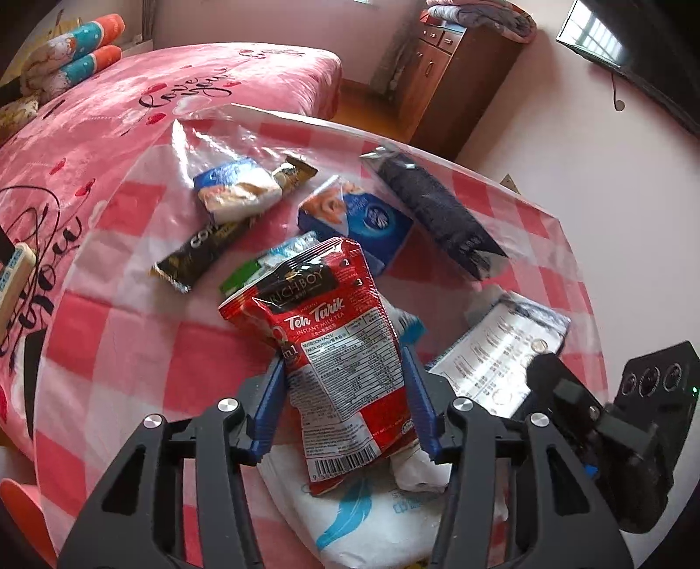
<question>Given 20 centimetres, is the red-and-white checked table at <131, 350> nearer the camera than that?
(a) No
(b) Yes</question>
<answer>(b) Yes</answer>
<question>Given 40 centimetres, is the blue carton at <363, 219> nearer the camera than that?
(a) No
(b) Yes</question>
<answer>(b) Yes</answer>
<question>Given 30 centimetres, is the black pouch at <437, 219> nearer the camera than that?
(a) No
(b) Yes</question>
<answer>(b) Yes</answer>
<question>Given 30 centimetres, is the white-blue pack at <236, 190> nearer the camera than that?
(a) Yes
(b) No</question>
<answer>(a) Yes</answer>
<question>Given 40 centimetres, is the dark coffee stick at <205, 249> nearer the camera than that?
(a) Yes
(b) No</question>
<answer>(a) Yes</answer>
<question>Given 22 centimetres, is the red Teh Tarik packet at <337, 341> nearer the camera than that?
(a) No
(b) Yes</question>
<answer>(b) Yes</answer>
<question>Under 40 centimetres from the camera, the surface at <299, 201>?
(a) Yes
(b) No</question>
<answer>(a) Yes</answer>
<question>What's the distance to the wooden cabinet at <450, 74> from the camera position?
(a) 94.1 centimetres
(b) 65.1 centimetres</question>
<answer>(a) 94.1 centimetres</answer>
